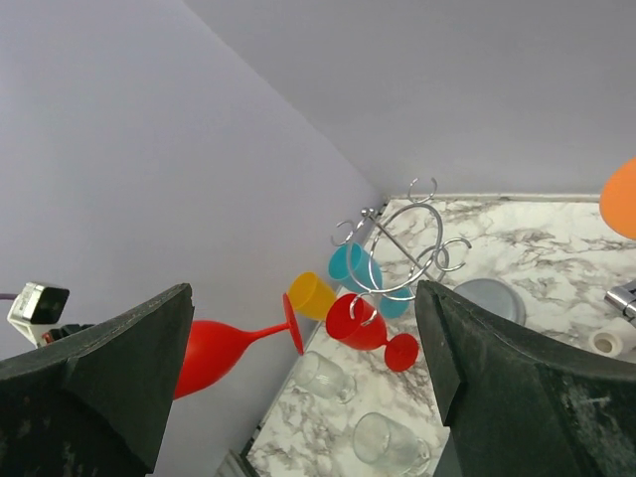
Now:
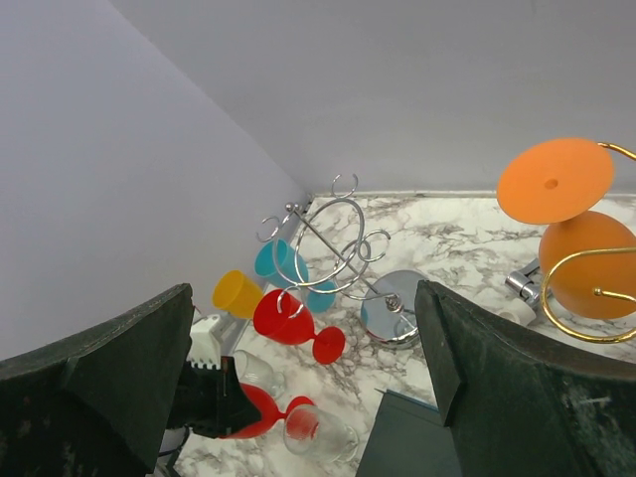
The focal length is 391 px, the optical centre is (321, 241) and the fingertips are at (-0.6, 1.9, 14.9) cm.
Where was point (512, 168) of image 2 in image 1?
[619, 176]
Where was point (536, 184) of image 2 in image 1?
out of view
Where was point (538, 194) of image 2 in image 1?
out of view
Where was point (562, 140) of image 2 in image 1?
out of view
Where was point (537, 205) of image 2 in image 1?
out of view
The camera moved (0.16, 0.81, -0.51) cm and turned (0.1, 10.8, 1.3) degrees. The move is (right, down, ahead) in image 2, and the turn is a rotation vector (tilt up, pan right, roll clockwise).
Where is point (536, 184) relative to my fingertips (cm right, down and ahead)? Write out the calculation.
Match in image 1: out of view, so can't triangulate
Depth by eye: about 28.6 cm
Right of the camera: about 15.9 cm
Down from the camera: about -4.2 cm
From the fingertips = (right, down, depth) - fingertips = (15.9, -4.2, 28.6) - (-0.6, 1.9, 14.9) = (16.5, -6.1, 13.7) cm
Is that point where the fingertips would close? no
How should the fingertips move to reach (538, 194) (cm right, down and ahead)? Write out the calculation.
Match in image 1: out of view, so can't triangulate
Depth by eye: about 28.1 cm
Right of the camera: about 15.8 cm
Down from the camera: about -3.4 cm
From the fingertips = (right, down, depth) - fingertips = (15.8, -3.4, 28.1) - (-0.6, 1.9, 14.9) = (16.4, -5.3, 13.2) cm
Is that point where the fingertips would close? no
